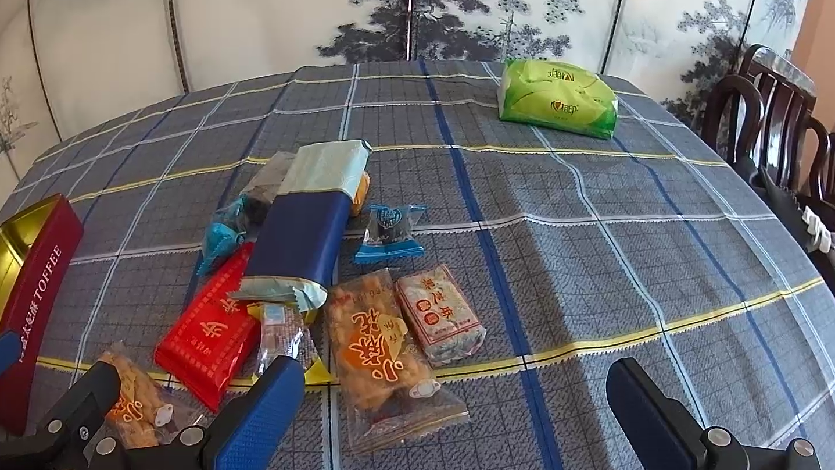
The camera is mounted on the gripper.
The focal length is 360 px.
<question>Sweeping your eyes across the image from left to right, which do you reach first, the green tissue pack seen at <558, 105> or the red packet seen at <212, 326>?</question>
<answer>the red packet</answer>
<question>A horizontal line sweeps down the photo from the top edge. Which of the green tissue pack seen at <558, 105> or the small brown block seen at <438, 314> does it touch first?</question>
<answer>the green tissue pack</answer>
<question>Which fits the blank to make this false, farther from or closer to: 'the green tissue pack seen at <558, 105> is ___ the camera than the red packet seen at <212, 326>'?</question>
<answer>closer to</answer>
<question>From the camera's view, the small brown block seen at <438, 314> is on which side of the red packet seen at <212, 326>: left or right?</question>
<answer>right</answer>
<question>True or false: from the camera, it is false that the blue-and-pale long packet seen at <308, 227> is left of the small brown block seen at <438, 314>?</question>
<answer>false</answer>
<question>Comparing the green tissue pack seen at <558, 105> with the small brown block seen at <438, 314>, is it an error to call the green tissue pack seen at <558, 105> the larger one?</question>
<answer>no</answer>
